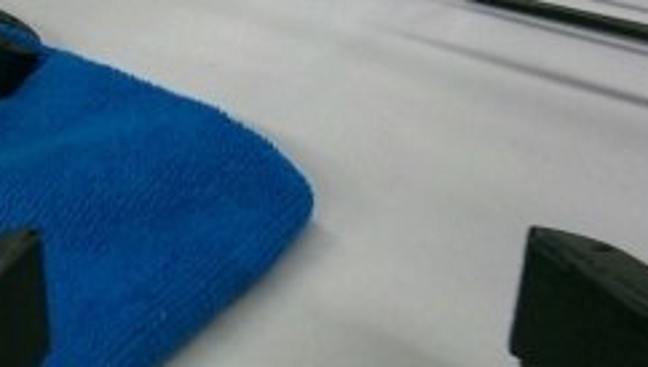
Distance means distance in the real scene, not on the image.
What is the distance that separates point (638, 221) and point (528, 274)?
7.9 centimetres

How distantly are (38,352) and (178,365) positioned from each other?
0.062 metres

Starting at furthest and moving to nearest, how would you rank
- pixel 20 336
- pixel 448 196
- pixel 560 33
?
pixel 560 33
pixel 448 196
pixel 20 336

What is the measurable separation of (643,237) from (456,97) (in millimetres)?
64

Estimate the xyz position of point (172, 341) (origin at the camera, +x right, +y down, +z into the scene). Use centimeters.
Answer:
(-3.8, 4.0, 14.1)

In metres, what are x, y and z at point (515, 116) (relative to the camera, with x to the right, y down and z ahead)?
(0.054, -0.019, 0.182)

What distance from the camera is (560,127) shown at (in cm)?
17.8

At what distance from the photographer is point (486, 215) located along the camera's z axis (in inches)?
6.38

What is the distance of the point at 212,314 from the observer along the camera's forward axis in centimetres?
14.8

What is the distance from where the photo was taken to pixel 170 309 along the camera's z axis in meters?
0.141

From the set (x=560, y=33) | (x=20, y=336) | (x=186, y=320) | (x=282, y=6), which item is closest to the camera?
(x=20, y=336)

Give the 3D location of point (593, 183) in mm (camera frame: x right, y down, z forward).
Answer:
(69, 0, 166)

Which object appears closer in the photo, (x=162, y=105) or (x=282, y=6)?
(x=162, y=105)

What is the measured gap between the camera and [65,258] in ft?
0.477

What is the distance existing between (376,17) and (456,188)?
79 millimetres

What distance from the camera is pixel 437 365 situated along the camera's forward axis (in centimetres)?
13.8

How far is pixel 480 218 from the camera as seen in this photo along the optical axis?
0.162 meters

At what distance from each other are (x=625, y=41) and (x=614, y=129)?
3.7cm

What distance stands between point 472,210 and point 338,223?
0.116ft

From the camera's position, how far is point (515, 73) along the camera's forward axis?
193 mm

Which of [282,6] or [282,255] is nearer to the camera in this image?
[282,255]

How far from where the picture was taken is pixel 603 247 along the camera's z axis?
0.300ft

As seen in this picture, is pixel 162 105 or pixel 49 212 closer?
pixel 49 212
